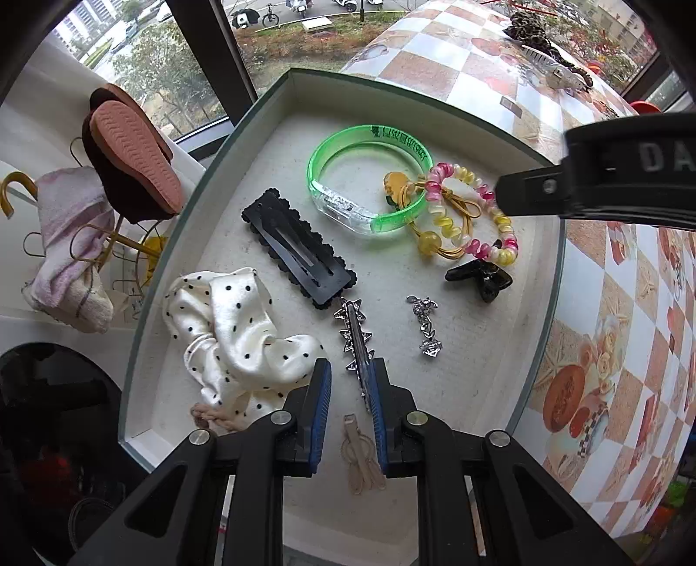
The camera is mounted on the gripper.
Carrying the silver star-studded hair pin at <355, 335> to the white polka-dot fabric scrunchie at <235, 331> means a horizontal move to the left in the frame.
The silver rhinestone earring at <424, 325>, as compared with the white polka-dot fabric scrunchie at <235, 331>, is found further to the right in the image.
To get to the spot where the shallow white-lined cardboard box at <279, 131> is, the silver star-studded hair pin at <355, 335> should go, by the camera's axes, 56 millimeters left, 143 millimeters up and 28 millimeters forward.
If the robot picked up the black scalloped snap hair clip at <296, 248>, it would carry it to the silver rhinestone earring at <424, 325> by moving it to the right in the frame.
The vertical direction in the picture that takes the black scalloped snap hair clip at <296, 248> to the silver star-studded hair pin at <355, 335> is down.
